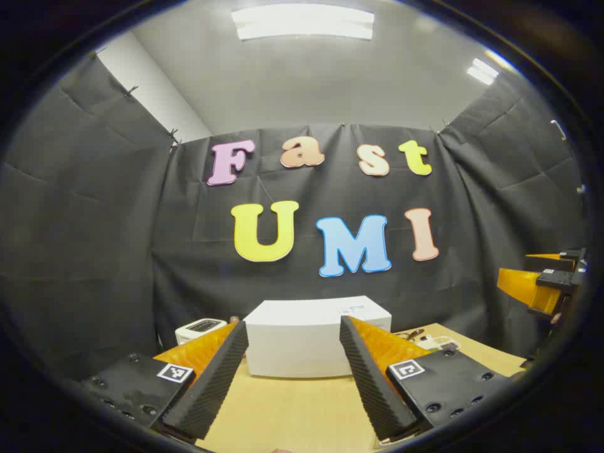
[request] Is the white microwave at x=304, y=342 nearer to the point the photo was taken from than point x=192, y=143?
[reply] yes
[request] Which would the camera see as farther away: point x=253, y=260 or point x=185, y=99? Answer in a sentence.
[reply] Out of point x=253, y=260 and point x=185, y=99, the one further from the camera is point x=185, y=99.
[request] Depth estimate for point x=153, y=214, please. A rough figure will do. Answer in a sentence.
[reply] In this image, the depth of point x=153, y=214 is roughly 95 cm.
